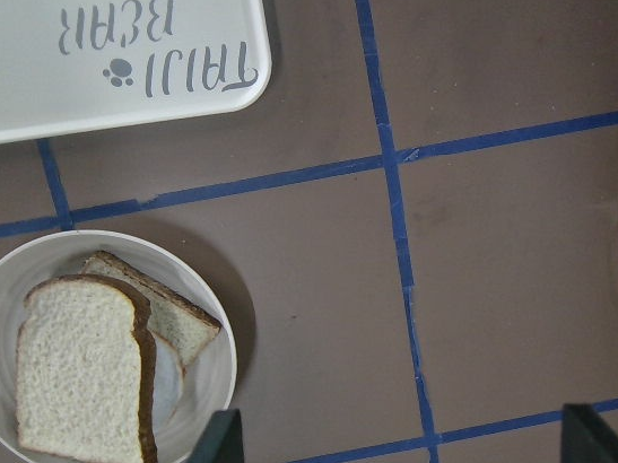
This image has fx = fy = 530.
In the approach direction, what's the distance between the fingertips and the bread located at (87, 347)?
8.0in
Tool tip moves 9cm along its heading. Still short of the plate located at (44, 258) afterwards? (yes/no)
yes
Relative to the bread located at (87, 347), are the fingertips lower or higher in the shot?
lower
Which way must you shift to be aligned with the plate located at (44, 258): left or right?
left
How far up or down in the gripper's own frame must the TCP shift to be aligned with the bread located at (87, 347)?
down: 1.9in
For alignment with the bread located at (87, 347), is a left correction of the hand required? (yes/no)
yes
